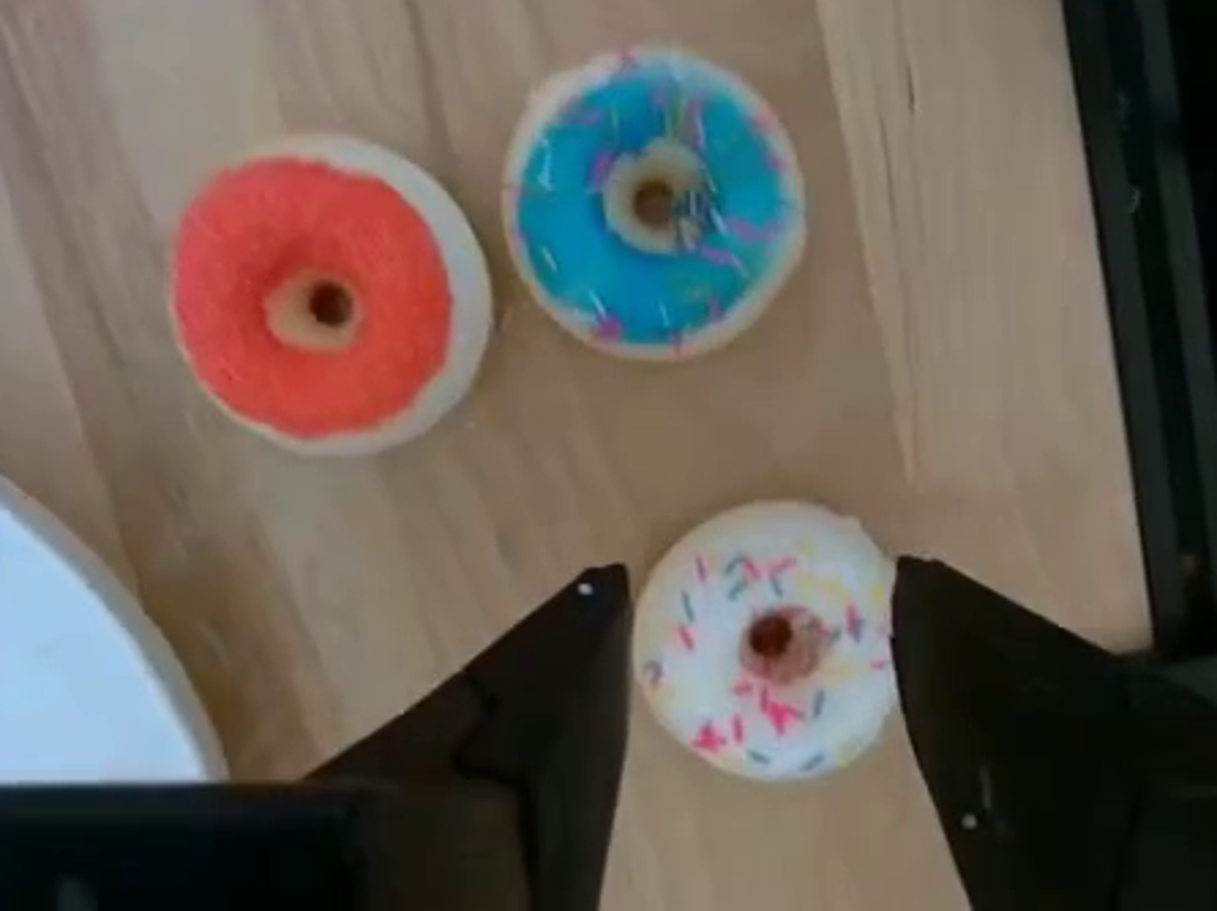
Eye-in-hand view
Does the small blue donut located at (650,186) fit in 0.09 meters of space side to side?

Yes.

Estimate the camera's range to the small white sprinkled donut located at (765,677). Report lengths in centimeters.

Approx. 15.6 centimeters.

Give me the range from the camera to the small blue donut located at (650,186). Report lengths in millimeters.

Approx. 140 millimeters.

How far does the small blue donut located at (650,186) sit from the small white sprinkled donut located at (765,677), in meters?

Approx. 0.086 meters.

